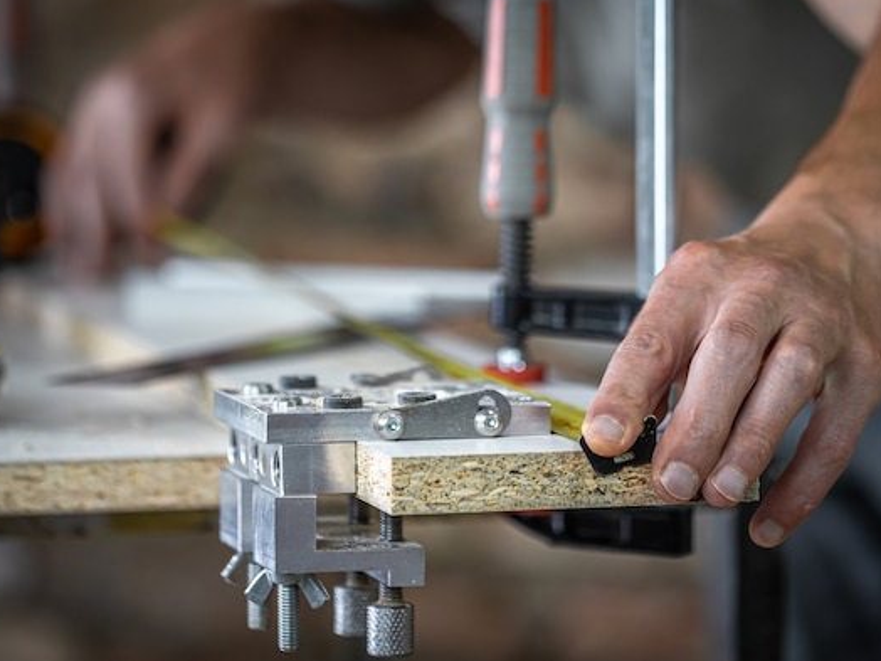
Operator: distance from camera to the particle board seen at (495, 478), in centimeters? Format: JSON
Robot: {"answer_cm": 88.1}
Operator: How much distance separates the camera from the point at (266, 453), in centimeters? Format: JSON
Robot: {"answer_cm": 89.5}
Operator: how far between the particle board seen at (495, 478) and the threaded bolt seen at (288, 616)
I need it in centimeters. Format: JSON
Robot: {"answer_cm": 8.7}
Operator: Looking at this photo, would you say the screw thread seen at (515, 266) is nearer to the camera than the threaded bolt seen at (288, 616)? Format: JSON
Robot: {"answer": false}
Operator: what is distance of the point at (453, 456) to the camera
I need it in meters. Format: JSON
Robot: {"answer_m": 0.876}
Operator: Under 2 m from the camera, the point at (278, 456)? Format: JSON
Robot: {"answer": true}
